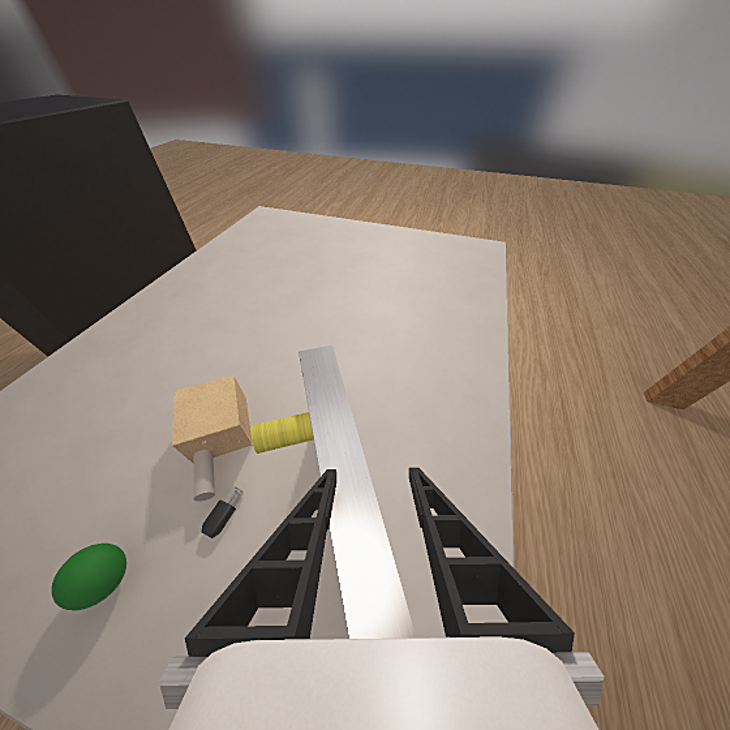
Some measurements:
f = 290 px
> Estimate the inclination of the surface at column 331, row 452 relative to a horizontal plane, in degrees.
0°
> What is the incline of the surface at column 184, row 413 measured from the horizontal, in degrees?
0°
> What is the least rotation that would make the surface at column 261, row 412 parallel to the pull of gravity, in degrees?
90°
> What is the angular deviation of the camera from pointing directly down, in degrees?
41°
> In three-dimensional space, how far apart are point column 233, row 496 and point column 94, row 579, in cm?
10.3 cm
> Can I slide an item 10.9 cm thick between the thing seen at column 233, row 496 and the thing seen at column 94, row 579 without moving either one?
no
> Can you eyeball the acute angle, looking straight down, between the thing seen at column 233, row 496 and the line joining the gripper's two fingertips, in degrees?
67°
